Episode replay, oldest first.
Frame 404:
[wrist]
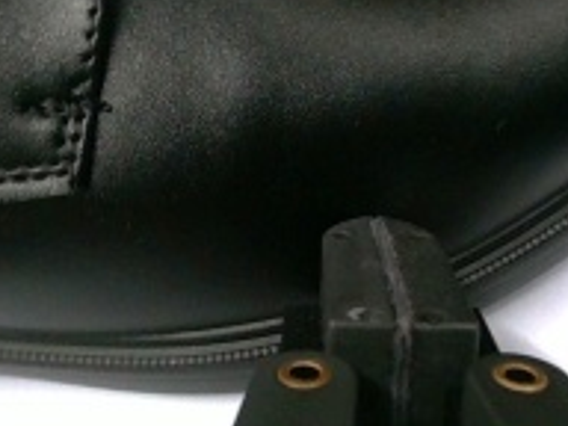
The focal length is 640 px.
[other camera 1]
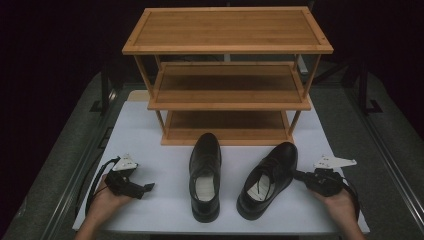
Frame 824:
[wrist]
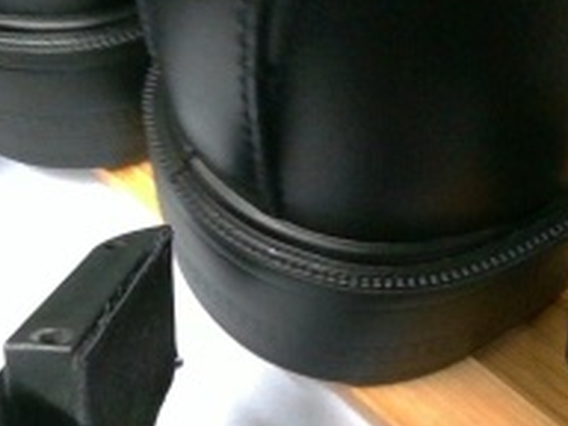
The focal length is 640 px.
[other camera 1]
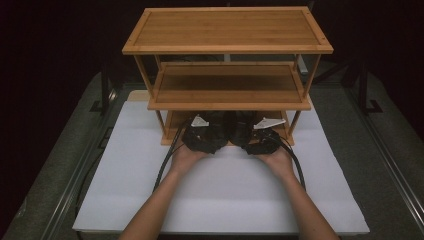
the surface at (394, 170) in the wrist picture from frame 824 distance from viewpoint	3 inches
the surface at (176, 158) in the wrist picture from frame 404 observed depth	4 inches
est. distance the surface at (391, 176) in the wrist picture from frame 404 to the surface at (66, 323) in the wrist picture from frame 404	2 inches
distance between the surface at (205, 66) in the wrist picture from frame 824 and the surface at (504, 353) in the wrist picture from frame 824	3 inches
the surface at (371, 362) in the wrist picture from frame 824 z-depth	4 inches
